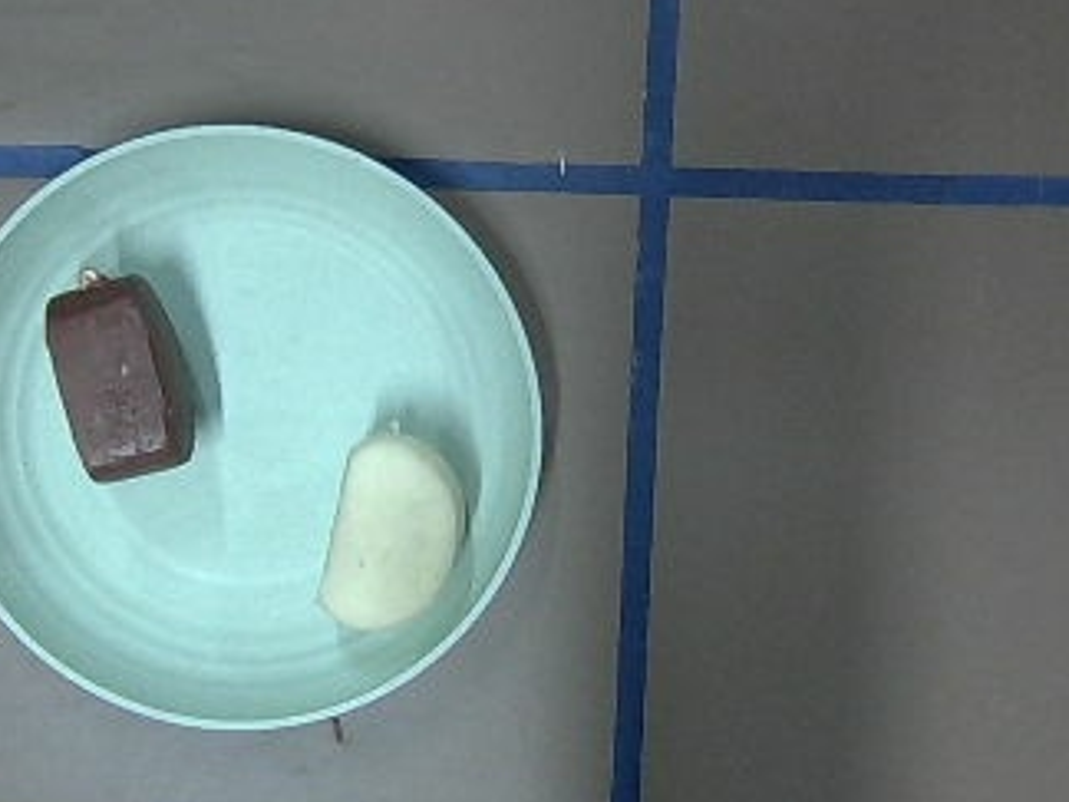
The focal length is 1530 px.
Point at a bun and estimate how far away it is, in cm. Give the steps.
Location: (120, 374)
Edge pixels: (96, 274), (142, 473)
Span in the image = √((142 − 96)² + (473 − 274)²) = 204 px
Real span ≈ 6.4 cm
Distance from the camera = focal length × real span / span in the image = 1530 × 6.4 / 204 = 48.0 cm
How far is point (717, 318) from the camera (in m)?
0.52
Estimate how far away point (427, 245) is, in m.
0.50
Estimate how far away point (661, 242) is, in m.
0.52
